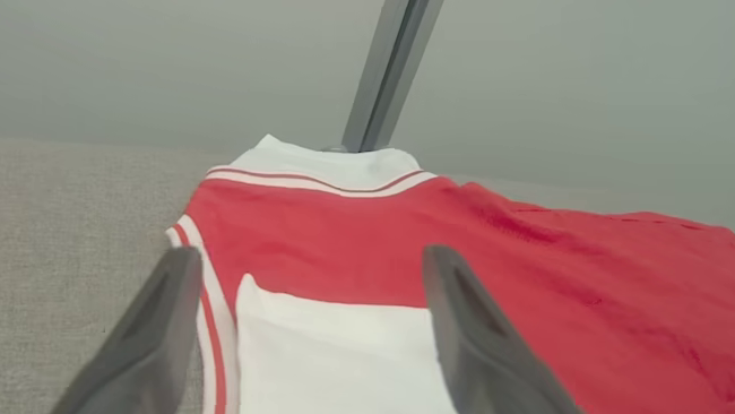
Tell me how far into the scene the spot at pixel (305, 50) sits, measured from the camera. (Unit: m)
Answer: 0.610 m
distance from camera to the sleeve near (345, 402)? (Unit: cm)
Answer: 19.4 cm
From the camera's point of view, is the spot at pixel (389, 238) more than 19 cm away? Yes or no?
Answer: yes
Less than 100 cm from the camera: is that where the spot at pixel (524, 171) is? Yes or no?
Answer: yes
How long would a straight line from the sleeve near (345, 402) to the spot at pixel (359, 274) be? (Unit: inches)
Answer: 3.2 in
